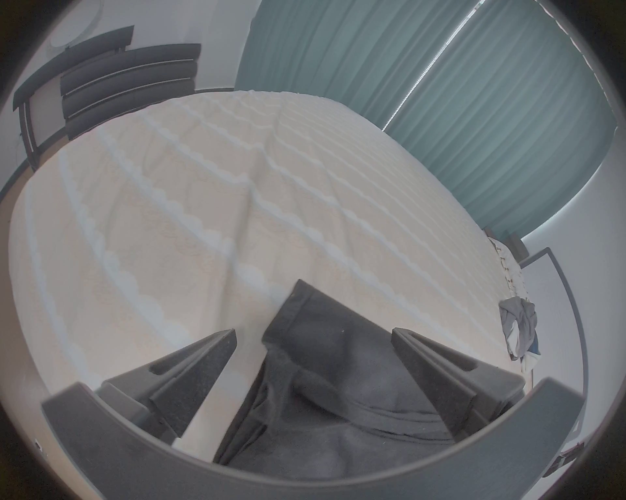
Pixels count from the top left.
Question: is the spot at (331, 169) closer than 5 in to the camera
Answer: No

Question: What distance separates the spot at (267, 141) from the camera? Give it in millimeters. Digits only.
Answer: 249

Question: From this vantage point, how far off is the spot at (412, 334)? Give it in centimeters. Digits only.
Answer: 8

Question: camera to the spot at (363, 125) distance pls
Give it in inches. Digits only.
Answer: 27

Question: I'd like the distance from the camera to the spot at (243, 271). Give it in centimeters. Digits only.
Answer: 14

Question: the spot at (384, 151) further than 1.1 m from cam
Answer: No

